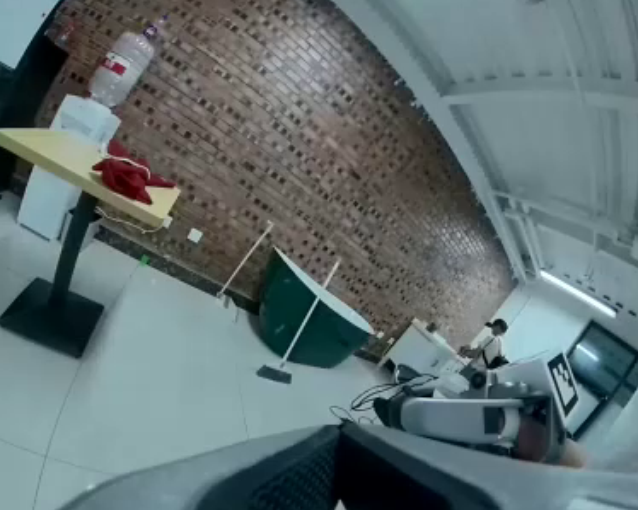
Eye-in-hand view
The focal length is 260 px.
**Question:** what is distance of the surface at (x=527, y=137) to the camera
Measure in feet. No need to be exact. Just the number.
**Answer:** 7

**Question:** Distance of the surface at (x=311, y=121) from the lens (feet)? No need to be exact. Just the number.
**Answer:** 6

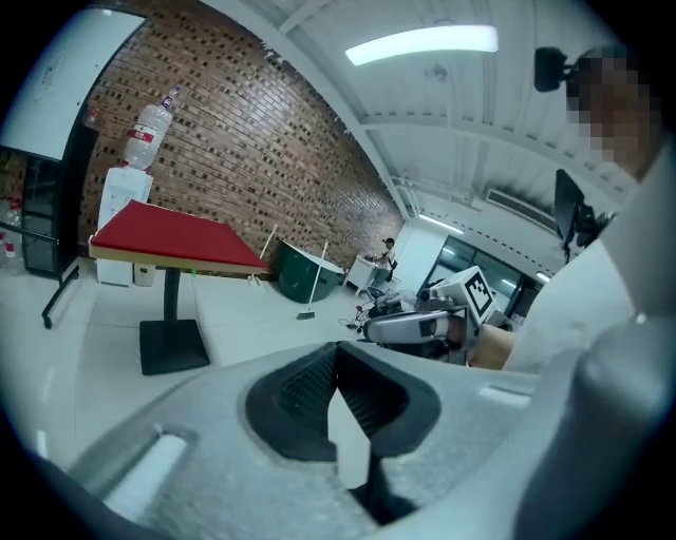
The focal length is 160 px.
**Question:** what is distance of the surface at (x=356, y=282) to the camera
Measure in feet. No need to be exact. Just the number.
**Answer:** 12

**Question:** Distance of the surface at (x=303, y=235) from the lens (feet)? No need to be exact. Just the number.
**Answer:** 8

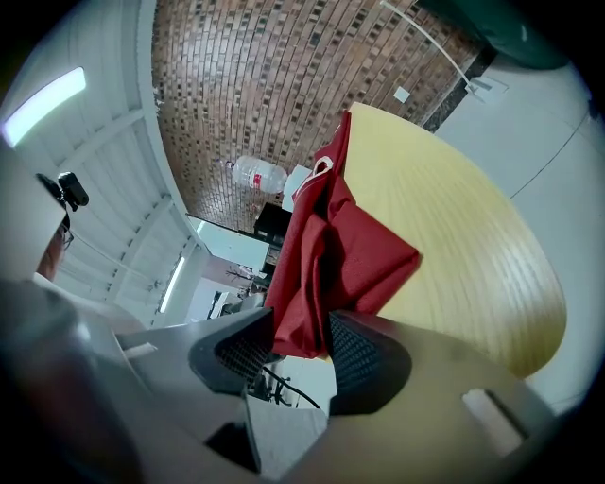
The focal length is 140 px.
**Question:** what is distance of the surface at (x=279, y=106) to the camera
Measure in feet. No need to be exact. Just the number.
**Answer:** 3

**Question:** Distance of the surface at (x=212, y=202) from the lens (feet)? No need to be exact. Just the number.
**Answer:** 6

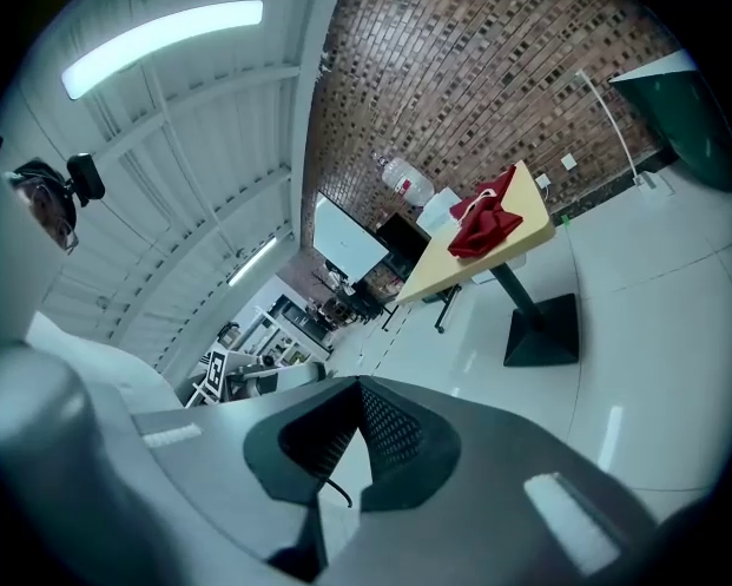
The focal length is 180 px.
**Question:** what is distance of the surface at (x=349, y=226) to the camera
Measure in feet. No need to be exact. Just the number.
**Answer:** 5

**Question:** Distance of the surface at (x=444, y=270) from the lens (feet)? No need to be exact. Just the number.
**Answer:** 2

